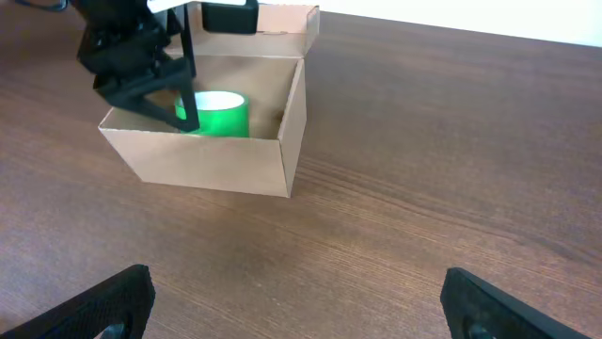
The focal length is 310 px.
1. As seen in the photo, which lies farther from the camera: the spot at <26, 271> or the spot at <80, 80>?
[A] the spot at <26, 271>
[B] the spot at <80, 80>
[B]
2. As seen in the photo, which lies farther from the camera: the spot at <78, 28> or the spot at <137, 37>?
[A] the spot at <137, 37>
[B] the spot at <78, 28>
[B]
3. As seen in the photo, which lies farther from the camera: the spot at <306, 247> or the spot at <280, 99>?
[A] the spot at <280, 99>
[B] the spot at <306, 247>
[A]
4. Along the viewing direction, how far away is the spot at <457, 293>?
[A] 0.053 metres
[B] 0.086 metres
[B]
